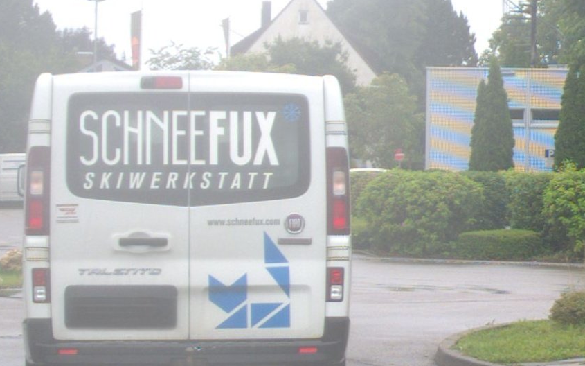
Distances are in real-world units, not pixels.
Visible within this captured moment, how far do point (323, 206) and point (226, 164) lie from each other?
0.57 m

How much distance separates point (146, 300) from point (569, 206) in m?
32.6

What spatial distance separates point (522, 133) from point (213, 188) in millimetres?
44373

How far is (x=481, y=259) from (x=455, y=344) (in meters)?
25.4

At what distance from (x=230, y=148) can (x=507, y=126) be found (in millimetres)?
44560

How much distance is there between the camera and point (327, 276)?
511 inches

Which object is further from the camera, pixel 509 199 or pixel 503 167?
pixel 503 167

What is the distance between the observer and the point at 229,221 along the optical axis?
12955mm

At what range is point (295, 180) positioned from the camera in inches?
511

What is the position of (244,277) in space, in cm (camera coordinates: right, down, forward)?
(-26, 51, 1294)

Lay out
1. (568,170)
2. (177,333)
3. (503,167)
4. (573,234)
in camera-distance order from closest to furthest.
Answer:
(177,333)
(573,234)
(568,170)
(503,167)

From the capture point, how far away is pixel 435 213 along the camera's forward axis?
46263 mm

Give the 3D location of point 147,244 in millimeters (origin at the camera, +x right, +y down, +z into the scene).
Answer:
(-781, 328, 12878)

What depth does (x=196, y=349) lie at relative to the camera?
12921 mm

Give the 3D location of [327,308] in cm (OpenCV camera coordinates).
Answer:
(19, 68, 1298)

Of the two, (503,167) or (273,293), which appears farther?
(503,167)

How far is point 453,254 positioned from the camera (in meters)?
45.8

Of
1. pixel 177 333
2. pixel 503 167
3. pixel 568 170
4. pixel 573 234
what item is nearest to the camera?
pixel 177 333

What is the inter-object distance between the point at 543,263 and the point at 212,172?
32.7 metres

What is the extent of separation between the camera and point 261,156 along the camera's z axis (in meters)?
13.0

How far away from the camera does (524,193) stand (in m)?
48.8

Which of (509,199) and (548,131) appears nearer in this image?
(509,199)

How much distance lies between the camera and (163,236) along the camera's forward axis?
42.3 feet
